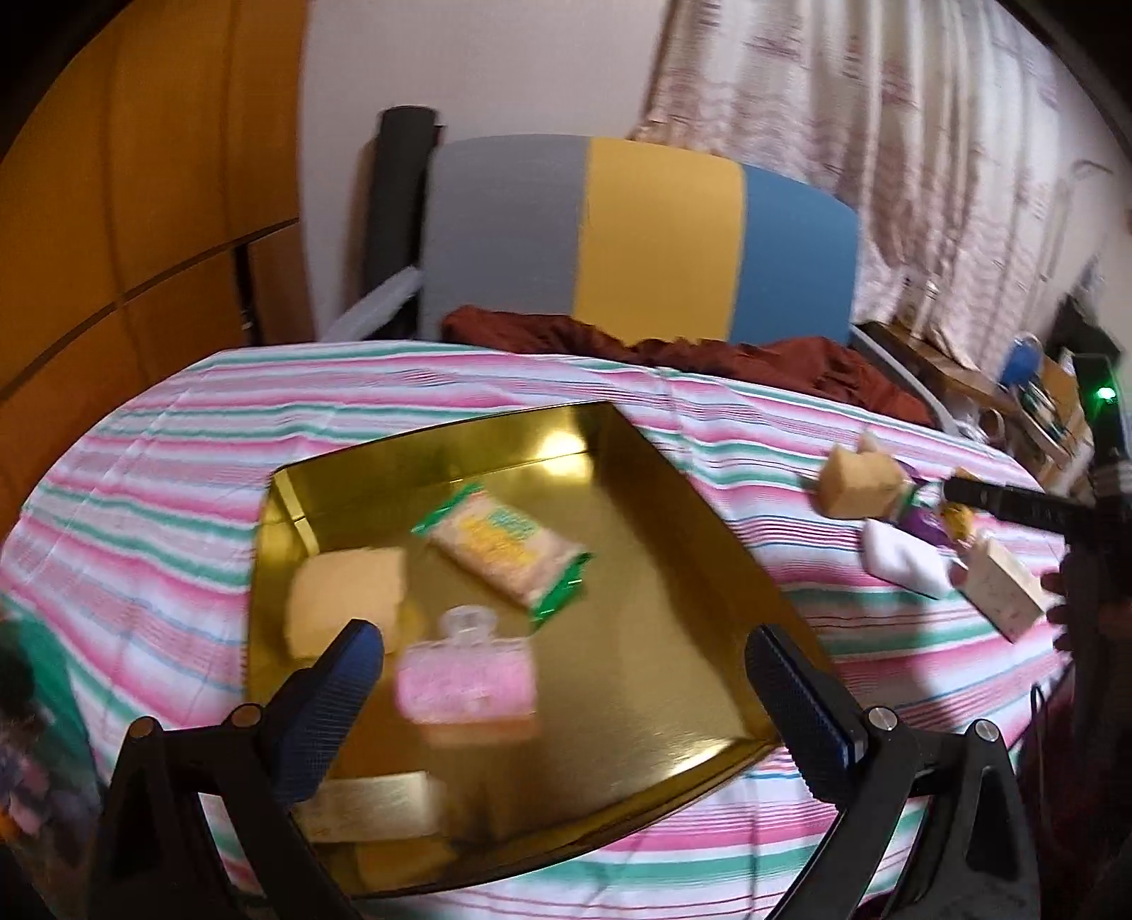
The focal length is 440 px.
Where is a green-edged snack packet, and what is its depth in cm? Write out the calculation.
Position in the image: (506, 549)
Edge pixels: (481, 579), (530, 515)
Size in pixels = √((530 - 481)² + (579 - 515)²) = 81 px
Actual size ≈ 5.3 cm
Distance from the camera = focal length × actual size / size in pixels = 440 × 5.3 / 81 = 28.8 cm
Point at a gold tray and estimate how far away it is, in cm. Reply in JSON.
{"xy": [659, 623], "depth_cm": 25.6}
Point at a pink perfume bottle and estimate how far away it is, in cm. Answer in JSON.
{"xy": [464, 676], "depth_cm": 18.3}
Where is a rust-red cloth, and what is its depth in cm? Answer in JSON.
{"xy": [673, 354], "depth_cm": 52.9}
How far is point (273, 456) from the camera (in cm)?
35.1
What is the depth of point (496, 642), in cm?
20.1
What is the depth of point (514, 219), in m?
0.845
